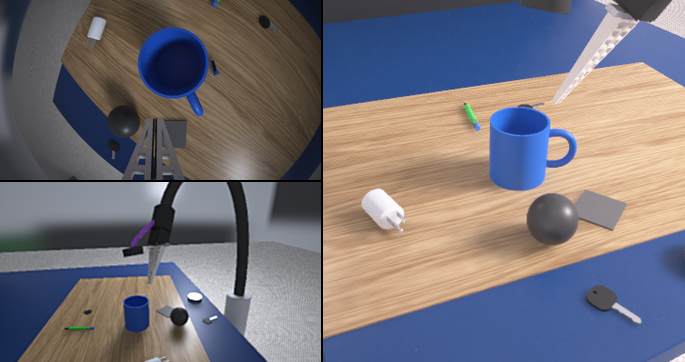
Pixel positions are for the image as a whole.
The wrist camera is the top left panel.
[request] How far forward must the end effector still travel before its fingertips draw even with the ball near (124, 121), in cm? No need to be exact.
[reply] 6
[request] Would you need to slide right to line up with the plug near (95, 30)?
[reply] Nope.
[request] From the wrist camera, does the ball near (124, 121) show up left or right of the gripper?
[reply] left
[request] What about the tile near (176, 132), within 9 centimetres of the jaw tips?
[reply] Nope.
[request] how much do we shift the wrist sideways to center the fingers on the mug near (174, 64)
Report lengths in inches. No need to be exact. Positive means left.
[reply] -1
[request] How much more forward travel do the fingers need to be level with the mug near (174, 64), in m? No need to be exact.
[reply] 0.12
